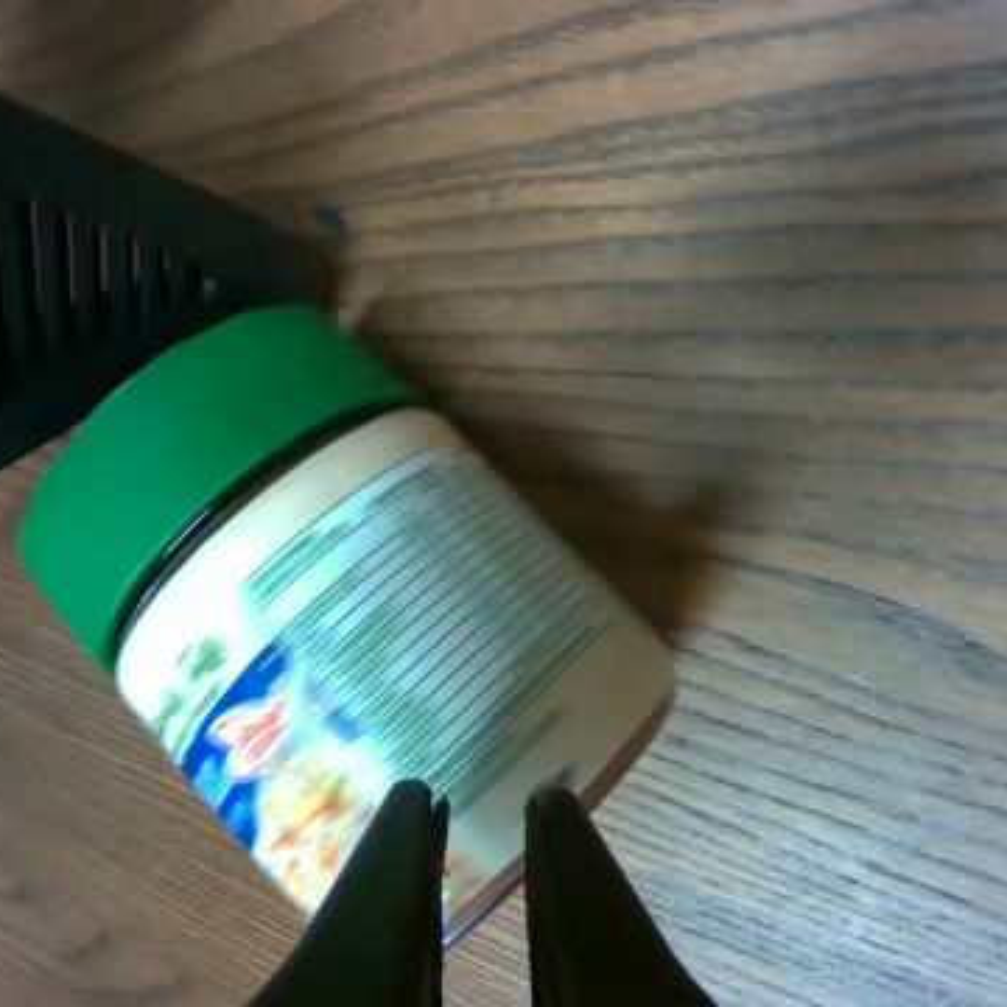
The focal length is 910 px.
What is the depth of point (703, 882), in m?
0.17
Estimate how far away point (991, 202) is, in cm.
12.4
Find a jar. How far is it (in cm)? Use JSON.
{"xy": [353, 633], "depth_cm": 11.5}
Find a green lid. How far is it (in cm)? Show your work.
Location: (272, 376)
Edges: (42, 590), (339, 331)
Size in pixels = √((339 − 42)² + (590 − 331)²) = 394 px
Real size ≈ 5.8 cm
Depth = focal length × real size / size in pixels = 910 × 5.8 / 394 = 13.4 cm
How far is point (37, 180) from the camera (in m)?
0.12
